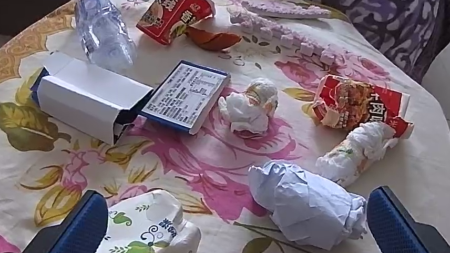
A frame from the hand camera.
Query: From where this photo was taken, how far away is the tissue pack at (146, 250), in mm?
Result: Roughly 178 mm from the viewpoint.
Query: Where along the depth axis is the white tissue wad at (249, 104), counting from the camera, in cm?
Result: Estimated at 29.4 cm.
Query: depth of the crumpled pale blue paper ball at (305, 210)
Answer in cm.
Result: 20.5 cm, roughly.
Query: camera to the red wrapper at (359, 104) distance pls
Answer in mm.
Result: Depth: 293 mm.
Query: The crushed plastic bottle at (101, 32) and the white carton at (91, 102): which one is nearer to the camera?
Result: The white carton, it seems.
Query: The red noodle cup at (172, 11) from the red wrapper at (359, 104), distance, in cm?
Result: I'd say 25.1 cm.
